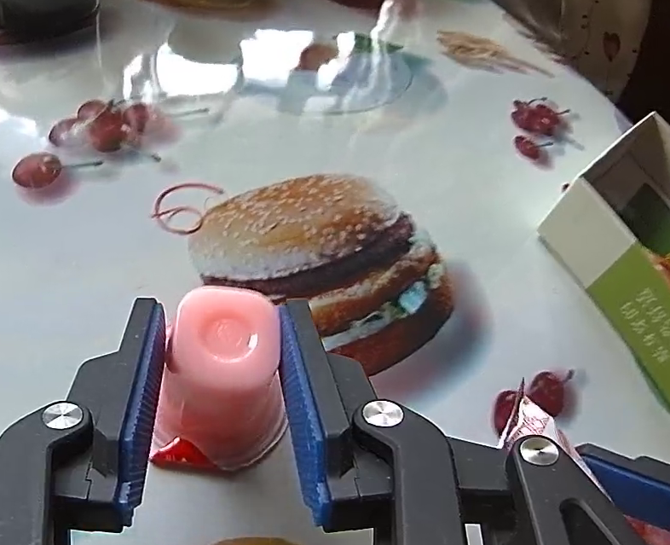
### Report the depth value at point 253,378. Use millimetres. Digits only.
115

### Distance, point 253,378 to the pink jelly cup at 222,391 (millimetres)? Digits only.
8

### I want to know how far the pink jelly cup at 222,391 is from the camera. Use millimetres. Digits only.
113

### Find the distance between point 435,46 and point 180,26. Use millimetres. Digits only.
163

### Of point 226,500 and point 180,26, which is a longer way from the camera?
point 180,26

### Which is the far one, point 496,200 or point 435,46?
point 435,46

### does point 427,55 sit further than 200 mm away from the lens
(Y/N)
Y

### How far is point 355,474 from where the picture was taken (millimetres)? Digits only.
80

